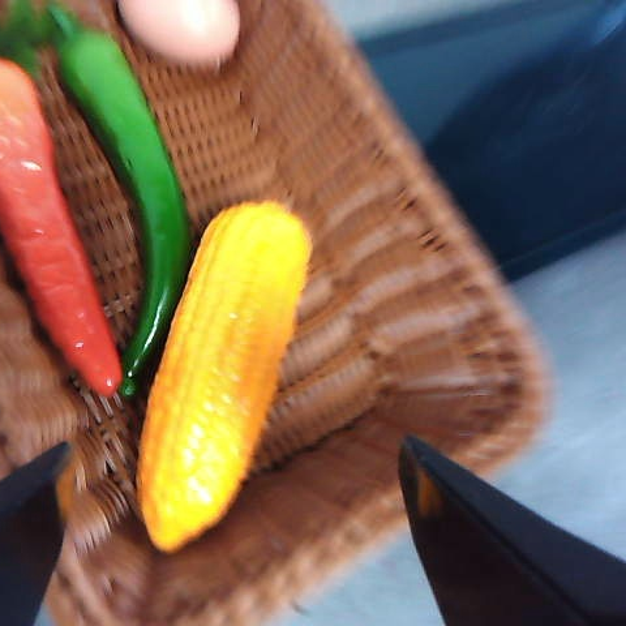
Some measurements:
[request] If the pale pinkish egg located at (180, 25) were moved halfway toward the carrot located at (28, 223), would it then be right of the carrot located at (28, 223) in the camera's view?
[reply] Yes.
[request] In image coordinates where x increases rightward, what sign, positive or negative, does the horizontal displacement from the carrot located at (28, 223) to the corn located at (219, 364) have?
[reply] Positive.
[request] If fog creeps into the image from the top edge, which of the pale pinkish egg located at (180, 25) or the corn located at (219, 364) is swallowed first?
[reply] The pale pinkish egg.
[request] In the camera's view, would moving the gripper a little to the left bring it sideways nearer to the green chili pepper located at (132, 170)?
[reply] Yes.
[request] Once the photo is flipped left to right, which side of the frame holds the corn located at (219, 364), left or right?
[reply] Right.
